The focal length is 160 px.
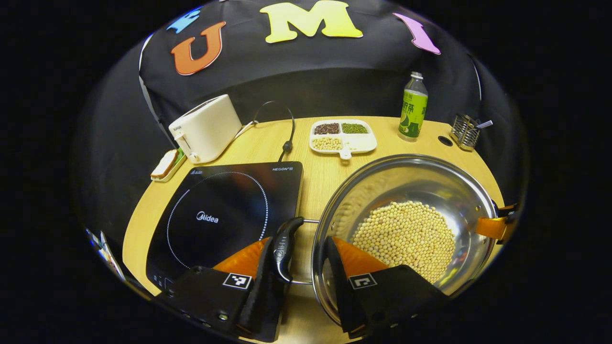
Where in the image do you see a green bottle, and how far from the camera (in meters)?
[413,107], 0.265 meters

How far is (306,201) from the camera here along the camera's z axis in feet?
0.851

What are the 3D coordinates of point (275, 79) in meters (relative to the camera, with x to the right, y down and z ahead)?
(-0.110, -0.399, 0.453)

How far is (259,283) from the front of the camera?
6.5 cm

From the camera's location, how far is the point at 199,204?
0.712 ft

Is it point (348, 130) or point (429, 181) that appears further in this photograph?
point (348, 130)

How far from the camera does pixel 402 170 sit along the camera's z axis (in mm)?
179

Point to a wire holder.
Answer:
[464, 134]

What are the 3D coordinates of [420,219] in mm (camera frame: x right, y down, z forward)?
(168, 74, 168)

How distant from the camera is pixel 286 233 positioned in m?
0.133

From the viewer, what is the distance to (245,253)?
10.3 centimetres

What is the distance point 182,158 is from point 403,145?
690 mm

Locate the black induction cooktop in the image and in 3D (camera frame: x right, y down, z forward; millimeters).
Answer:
(224,210), at (-122, 63, 206)

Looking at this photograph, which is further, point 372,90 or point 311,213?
point 372,90

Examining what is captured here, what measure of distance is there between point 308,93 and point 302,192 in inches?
17.34

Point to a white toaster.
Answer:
[205,126]

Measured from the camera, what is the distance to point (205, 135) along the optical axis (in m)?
0.334

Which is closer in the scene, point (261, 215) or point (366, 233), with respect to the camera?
point (366, 233)

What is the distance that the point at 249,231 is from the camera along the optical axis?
179 millimetres

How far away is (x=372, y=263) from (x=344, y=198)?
0.278 ft

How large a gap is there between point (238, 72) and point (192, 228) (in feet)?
1.974

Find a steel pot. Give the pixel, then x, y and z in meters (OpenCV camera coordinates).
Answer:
[416,186], at (0.169, 0.021, 0.187)
